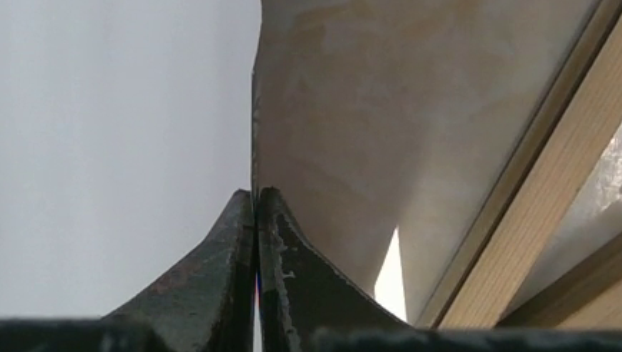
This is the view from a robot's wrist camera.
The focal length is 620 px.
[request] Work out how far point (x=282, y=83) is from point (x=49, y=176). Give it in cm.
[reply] Straight line: 12.0 centimeters.
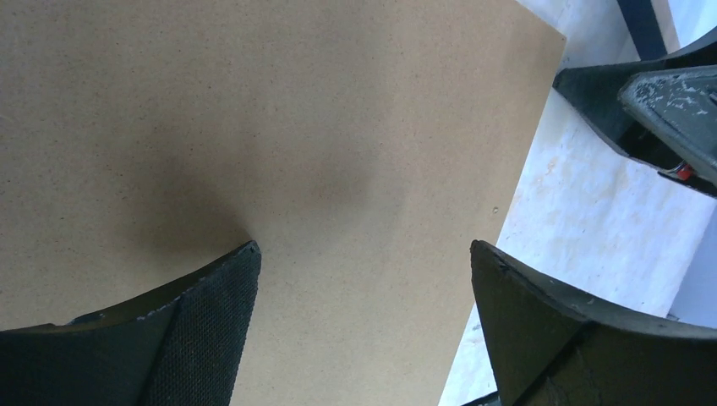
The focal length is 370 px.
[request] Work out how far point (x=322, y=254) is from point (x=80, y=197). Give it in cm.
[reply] Straight line: 9.4 centimeters.
